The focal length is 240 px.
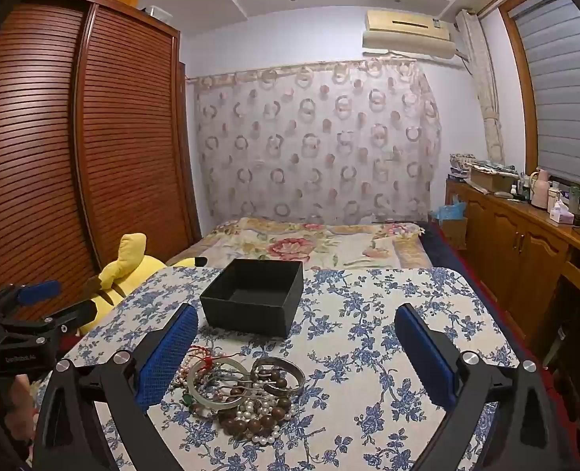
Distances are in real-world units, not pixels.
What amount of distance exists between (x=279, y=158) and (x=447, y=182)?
1.595 metres

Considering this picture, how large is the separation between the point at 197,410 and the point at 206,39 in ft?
9.495

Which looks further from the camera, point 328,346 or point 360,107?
point 360,107

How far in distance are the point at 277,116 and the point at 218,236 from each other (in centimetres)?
126.8

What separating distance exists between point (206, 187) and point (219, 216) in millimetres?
340

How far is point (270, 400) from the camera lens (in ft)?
0.691

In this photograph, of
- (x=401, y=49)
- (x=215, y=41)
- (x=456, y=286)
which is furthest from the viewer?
(x=215, y=41)

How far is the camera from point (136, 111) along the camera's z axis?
2.973ft

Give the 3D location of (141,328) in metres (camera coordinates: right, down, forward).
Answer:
(-0.254, 0.156, 0.337)

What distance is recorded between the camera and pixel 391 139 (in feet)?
6.202

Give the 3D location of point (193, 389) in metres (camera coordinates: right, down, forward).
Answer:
(-0.105, 0.164, 0.207)

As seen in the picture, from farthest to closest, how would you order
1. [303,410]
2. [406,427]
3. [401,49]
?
[401,49]
[303,410]
[406,427]

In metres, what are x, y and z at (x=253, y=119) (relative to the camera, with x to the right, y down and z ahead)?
(-0.342, -1.076, 2.057)

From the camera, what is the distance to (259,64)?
187.2 cm

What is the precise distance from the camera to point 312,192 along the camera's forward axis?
2.205m

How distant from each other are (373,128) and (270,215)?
1264mm

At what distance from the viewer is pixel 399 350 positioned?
0.862 feet

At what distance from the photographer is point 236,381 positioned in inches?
9.71

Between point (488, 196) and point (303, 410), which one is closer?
point (303, 410)

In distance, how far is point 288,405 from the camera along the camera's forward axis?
0.655 feet

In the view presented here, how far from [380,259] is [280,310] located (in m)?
0.909

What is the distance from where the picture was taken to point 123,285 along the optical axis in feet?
2.059

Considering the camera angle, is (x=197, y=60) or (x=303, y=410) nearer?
(x=303, y=410)
